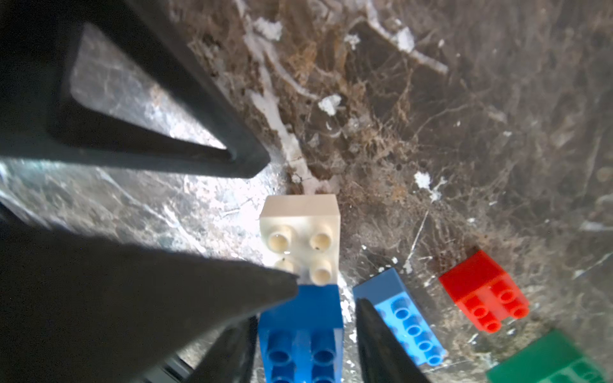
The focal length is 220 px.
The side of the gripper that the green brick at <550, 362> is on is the right.
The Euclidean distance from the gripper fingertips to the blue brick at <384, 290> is 0.06 m.
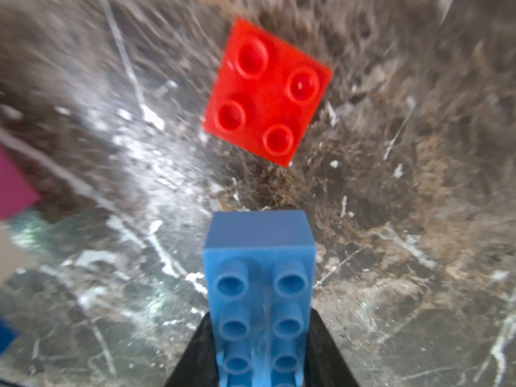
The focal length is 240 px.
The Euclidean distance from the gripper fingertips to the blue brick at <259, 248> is 0.05 m.
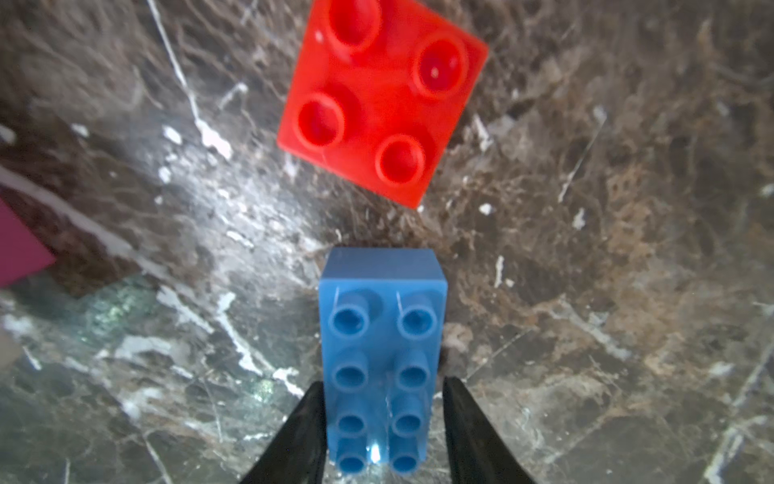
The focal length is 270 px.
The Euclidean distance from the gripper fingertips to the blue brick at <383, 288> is 0.05 m.
